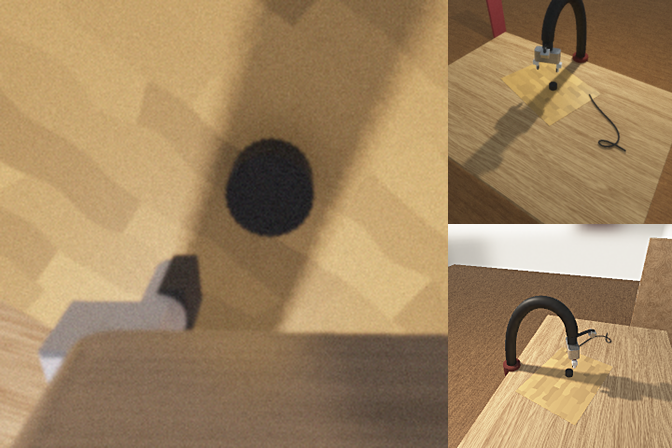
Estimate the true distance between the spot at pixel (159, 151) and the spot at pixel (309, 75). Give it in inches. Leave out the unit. 3
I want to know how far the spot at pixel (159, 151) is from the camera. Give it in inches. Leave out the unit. 10
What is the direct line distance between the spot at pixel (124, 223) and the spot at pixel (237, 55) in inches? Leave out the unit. 4
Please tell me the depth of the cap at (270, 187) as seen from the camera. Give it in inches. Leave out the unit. 9
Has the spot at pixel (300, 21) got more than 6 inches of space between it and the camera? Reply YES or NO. YES
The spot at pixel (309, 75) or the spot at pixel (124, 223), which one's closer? spot at pixel (309, 75)
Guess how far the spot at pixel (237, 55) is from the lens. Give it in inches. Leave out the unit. 9
